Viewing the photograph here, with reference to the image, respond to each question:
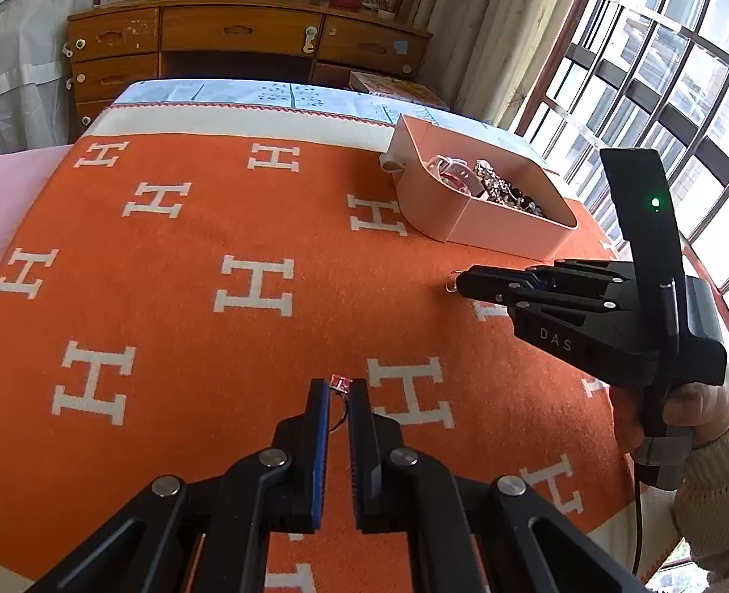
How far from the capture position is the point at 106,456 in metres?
0.119

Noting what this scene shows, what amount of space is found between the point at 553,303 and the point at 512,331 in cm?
7.3

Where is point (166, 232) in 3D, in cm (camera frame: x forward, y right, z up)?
(20.8, -13.5, 4.4)

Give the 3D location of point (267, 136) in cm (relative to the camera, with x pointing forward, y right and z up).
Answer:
(31.2, -9.5, 15.9)

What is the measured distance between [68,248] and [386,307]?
22.5 centimetres

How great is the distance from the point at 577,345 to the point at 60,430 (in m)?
0.256

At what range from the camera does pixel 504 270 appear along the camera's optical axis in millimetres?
228

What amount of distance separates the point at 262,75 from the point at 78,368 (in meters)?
1.100

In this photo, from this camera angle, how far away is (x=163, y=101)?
12.78 inches

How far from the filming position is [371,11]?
3.092 feet

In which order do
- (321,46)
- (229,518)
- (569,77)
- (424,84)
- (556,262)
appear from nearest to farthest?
(229,518), (556,262), (569,77), (321,46), (424,84)

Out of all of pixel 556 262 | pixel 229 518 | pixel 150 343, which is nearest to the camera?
pixel 229 518

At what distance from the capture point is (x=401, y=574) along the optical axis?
0.415 feet

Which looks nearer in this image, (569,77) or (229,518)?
(229,518)

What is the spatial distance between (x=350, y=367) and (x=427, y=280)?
93mm

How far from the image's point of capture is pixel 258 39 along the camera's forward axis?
799 millimetres

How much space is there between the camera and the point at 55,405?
0.120m

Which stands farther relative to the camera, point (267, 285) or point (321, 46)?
point (321, 46)

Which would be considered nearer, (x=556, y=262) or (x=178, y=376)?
(x=178, y=376)

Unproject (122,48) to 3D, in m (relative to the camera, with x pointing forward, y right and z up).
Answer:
(0.668, -0.728, 0.770)

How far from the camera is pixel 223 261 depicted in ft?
0.680

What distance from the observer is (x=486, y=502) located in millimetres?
67

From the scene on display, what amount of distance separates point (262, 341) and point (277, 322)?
16 millimetres
